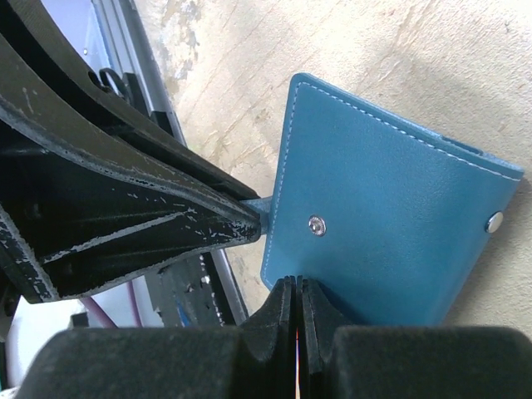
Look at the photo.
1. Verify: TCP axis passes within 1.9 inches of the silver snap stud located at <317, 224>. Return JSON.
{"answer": true}
